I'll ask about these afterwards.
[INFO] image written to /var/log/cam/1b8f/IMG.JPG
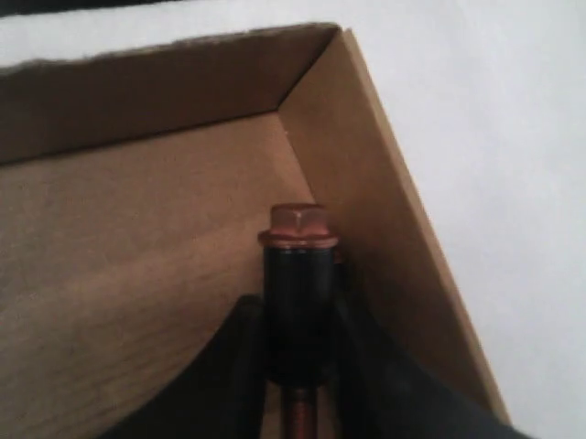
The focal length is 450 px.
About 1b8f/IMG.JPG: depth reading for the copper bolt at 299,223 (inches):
4.1
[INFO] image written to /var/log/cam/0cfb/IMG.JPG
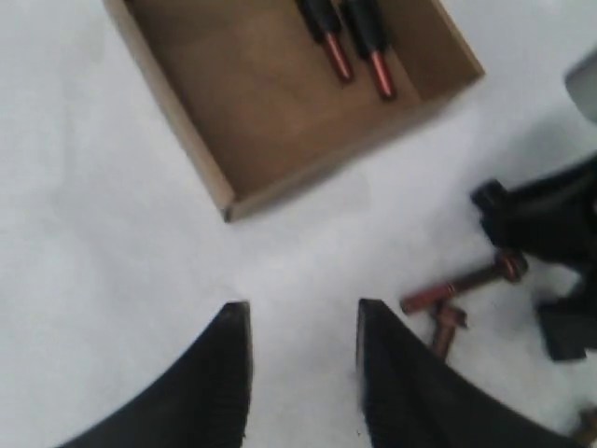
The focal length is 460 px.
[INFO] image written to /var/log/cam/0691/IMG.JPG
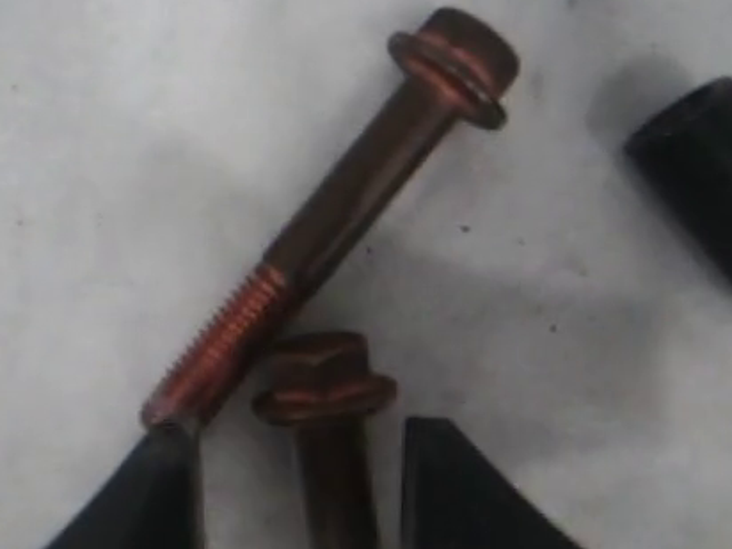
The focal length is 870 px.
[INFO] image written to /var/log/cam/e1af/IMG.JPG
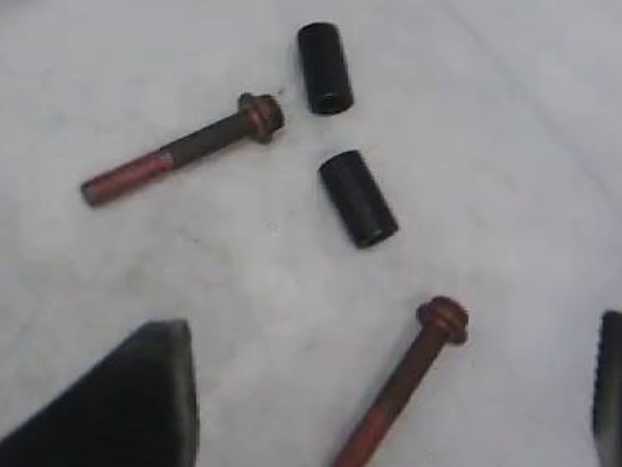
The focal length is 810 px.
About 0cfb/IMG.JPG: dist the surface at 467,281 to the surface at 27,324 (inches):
8.3
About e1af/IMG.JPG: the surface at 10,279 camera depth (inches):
9.9
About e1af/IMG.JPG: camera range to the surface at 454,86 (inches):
13.2
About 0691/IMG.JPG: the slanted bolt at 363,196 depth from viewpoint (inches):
5.1
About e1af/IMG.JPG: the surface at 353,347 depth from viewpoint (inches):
11.0
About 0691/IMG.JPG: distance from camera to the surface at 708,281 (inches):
5.9
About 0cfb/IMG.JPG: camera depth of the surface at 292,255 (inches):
9.3
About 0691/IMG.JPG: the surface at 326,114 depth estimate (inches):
5.5
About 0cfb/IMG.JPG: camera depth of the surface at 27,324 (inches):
8.2
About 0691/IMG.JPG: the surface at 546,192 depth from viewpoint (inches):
5.8
